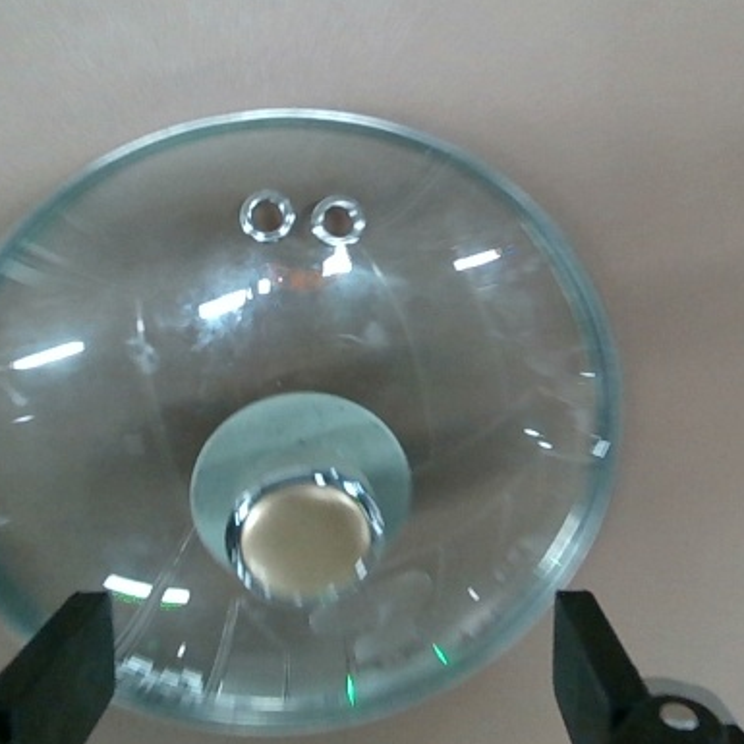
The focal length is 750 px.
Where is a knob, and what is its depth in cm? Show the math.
Pixel: (310, 542)
Edges: (228, 554), (380, 522)
Size in the image = sqrt((380 - 228)^2 + (554 - 522)^2) = 155 px
Actual size ≈ 4.5 cm
Depth = focal length * actual size / size in the image = 750 * 4.5 / 155 = 21.8 cm
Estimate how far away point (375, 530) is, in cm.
22.0
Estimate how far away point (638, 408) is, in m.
0.283
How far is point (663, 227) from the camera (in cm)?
26.2
